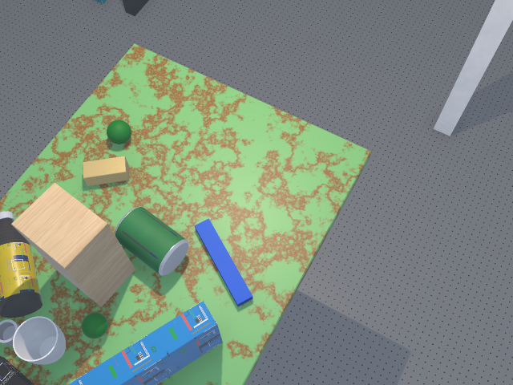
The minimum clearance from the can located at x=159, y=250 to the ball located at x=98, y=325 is 10.7 cm.
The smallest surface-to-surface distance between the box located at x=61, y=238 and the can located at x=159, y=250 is 1.3 cm.
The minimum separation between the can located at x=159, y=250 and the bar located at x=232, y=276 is 2.8 cm.
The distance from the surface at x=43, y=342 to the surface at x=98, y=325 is 10.7 cm.
